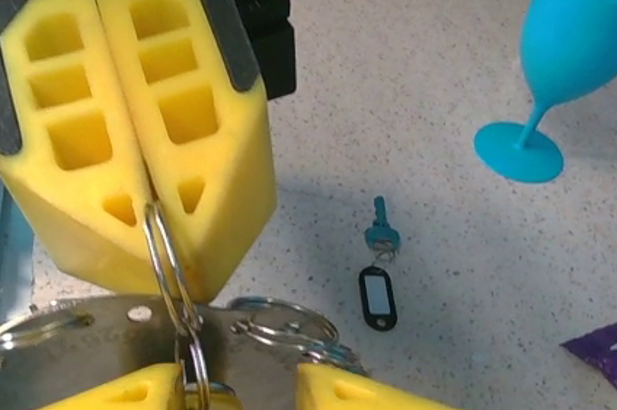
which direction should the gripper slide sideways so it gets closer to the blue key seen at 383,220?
right
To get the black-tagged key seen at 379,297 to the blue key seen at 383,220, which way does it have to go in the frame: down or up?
up
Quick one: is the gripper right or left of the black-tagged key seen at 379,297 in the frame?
left
